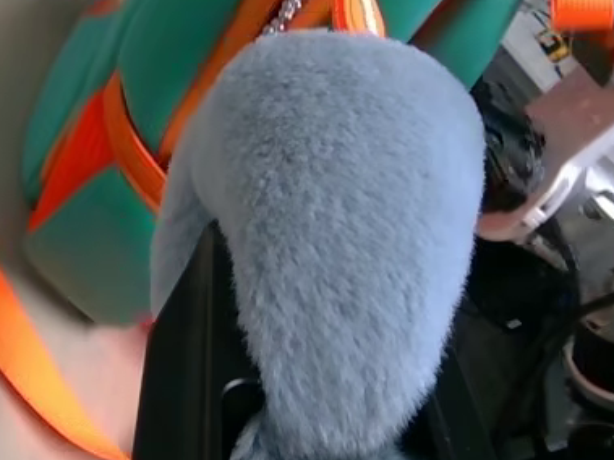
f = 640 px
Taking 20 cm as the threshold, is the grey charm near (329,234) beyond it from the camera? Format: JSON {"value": false}
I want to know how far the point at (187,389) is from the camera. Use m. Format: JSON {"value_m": 0.080}
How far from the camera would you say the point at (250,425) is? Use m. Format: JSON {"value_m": 0.083}
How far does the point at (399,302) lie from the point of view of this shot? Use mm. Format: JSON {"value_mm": 86}
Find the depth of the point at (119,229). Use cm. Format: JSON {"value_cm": 23.7}
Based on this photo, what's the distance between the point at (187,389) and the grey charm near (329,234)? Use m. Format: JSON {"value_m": 0.028}
